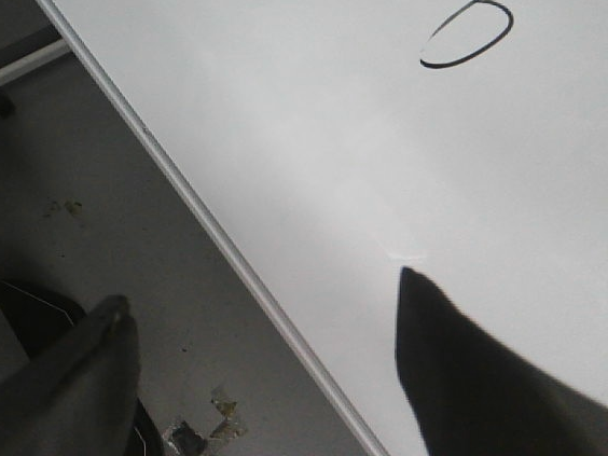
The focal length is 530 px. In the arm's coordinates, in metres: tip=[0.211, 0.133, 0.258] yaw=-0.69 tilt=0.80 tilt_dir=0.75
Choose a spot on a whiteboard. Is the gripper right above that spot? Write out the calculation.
Whiteboard: pixel (335, 162)
Spot straight below the gripper: (201, 421)
Gap right in the picture ≈ 0.074 m
Gap up in the picture ≈ 0.147 m
Picture right, in the arm's axes = (cos(yaw), sin(yaw)) = (cos(-0.69), sin(-0.69)) = (0.771, -0.637)
Picture up, in the arm's axes = (-sin(yaw), cos(yaw)) = (0.637, 0.771)
Move = gap right * picture right + gap up * picture up = 0.074 * (0.771, -0.637) + 0.147 * (0.637, 0.771) = (0.151, 0.066) m
Target = tip + move = (0.211, 0.133) + (0.151, 0.066) = (0.362, 0.199) m
Length of the move = sqrt(0.151^2 + 0.066^2) = 0.165 m
Lined up (within 0.02 m)? 0.165 >= 0.02, so no
